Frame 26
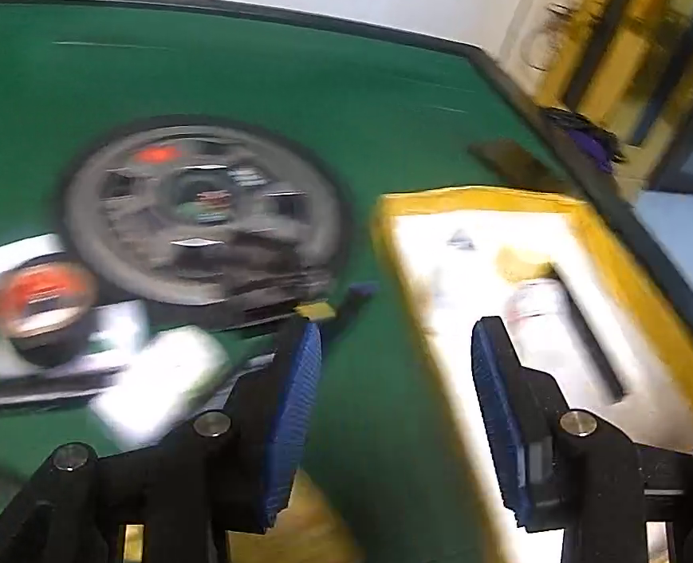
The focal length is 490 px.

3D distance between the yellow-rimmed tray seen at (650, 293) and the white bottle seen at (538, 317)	96 mm
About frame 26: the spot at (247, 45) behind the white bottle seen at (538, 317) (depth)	236 mm
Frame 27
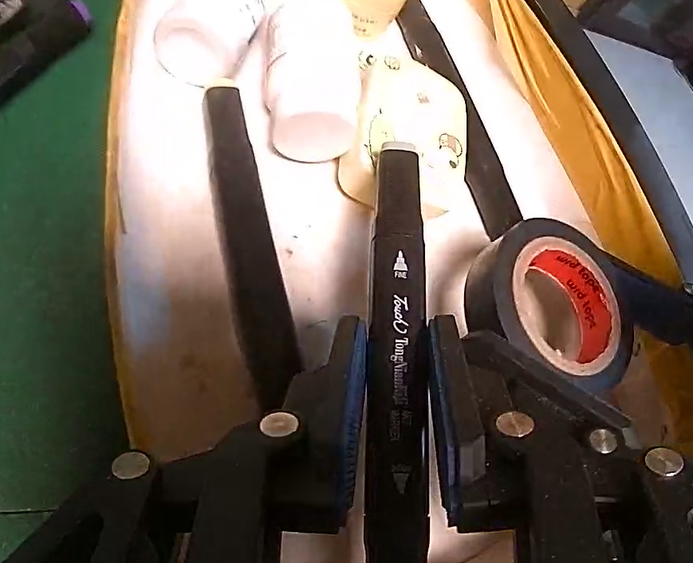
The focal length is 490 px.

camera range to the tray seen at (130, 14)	127 mm
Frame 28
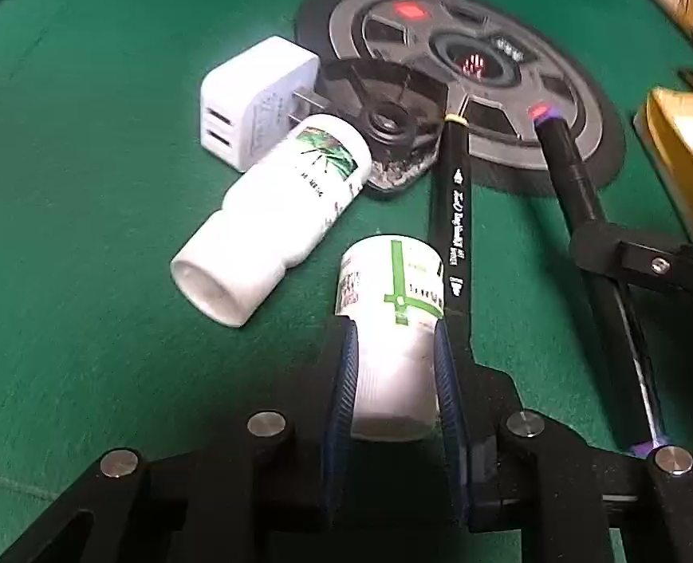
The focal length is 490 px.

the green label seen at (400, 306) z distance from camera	134 mm
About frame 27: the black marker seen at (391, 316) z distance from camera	122 mm
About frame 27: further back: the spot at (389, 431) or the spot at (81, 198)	The spot at (81, 198)
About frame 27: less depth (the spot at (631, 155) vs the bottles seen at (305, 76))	The bottles seen at (305, 76)
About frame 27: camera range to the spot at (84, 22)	148 mm
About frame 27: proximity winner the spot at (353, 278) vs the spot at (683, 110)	The spot at (353, 278)
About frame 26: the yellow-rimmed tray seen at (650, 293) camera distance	309 mm
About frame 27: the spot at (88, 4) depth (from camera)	161 mm
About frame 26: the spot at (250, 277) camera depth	292 mm
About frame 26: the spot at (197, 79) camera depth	452 mm
